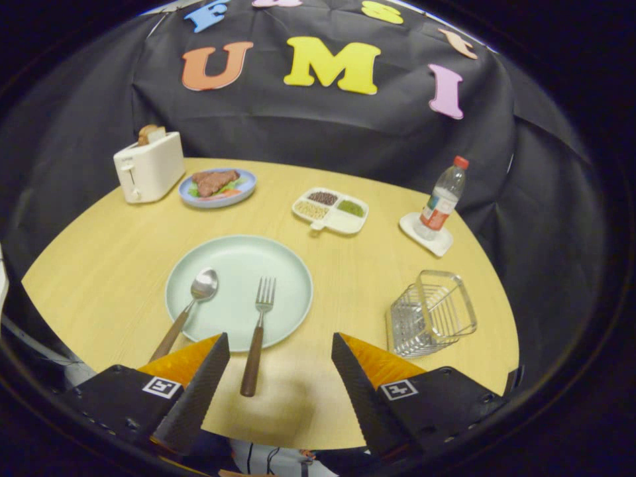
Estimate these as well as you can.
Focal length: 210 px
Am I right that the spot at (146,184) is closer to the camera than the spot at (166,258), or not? No
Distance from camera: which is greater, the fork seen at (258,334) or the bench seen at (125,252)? The bench
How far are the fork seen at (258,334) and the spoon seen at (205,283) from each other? 122 mm
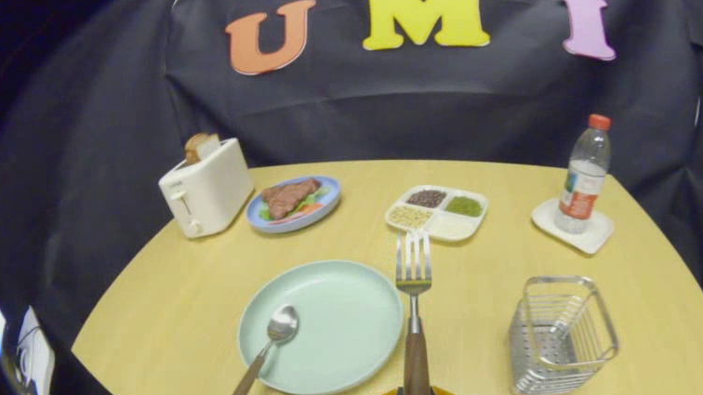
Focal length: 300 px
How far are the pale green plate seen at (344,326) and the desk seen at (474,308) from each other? 163 mm
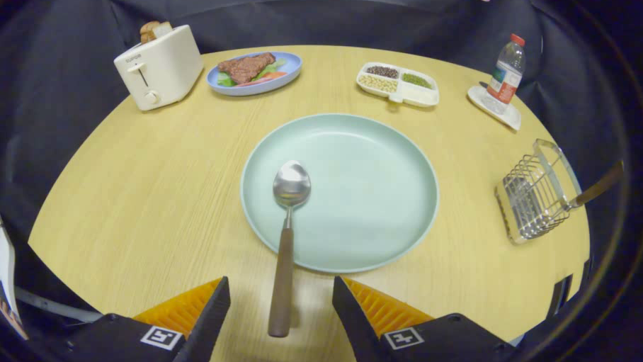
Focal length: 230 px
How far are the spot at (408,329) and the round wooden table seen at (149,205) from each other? 294 mm
